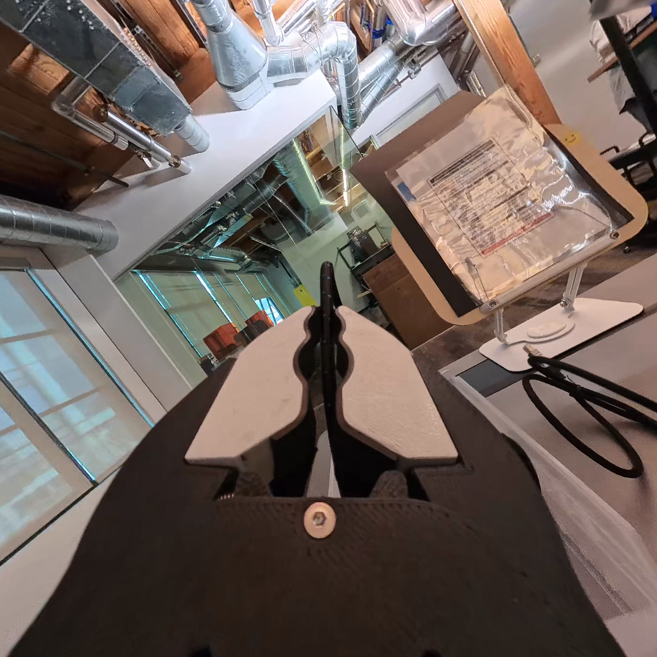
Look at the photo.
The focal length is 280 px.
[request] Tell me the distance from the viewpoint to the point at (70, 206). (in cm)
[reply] Somewhere near 285.9 cm.
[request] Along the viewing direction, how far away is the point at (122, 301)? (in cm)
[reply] The point at (122, 301) sits about 286.7 cm away.
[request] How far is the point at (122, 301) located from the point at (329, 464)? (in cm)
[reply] They're about 319.0 cm apart.
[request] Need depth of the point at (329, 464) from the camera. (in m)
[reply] Approximately 0.569 m.
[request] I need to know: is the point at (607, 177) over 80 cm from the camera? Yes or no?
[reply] No
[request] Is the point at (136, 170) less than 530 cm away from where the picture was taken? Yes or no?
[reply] Yes
